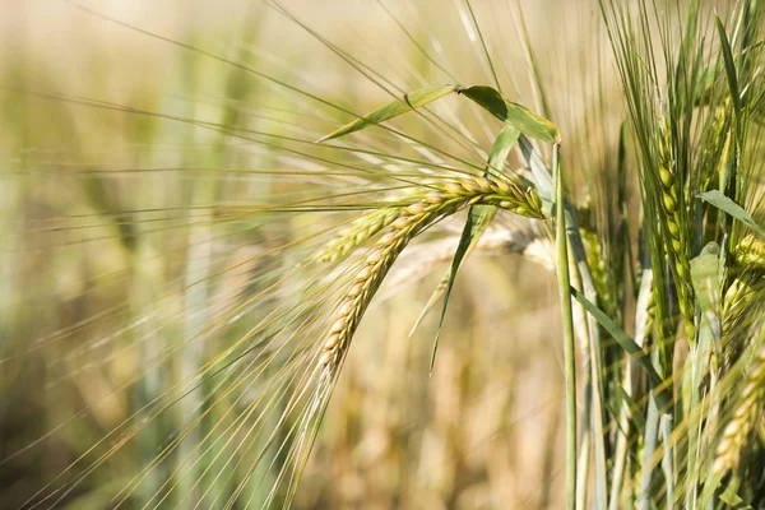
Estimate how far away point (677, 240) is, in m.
0.73
